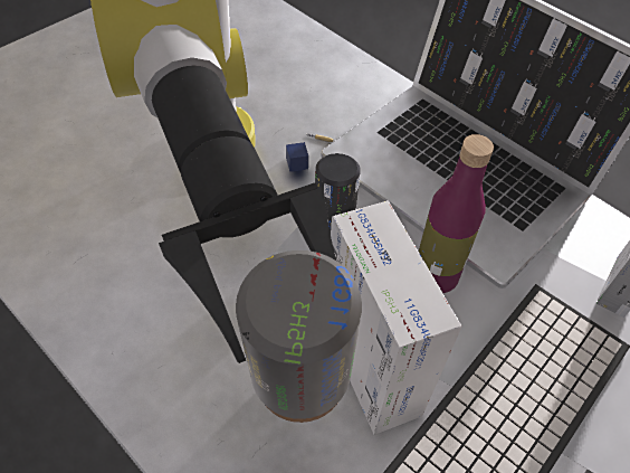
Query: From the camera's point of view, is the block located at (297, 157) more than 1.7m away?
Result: no
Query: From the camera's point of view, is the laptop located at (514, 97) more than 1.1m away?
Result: no
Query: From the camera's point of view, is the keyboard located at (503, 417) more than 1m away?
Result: no
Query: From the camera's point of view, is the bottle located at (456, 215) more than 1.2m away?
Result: no
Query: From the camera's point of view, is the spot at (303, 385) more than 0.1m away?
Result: yes
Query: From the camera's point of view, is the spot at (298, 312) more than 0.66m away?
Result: no
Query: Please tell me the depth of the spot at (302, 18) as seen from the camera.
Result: 1.128m
